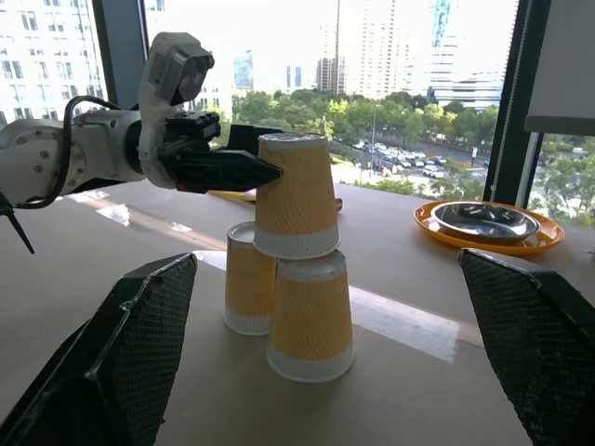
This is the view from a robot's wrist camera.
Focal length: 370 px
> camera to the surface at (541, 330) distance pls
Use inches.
2.7 inches
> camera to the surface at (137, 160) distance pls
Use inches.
12.6 inches
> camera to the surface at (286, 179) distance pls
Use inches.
10.0 inches
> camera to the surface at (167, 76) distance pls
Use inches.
10.8 inches
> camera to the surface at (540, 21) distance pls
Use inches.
25.1 inches
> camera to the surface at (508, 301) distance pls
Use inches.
3.1 inches
